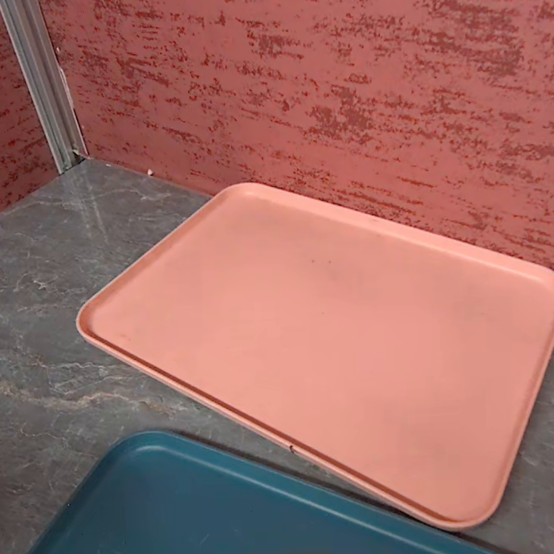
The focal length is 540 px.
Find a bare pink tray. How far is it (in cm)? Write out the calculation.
Position in the image: (367, 337)
Endpoints: (126, 270), (530, 410)
Span in the image = sqrt((530 - 126)**2 + (410 - 270)**2) = 428 px
Real span ~ 38.4 cm
Distance = focal length * real span / span in the image = 540 * 38.4 / 428 = 48.4 cm
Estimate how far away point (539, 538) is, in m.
0.34
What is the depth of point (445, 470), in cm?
37.0
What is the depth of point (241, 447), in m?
0.40
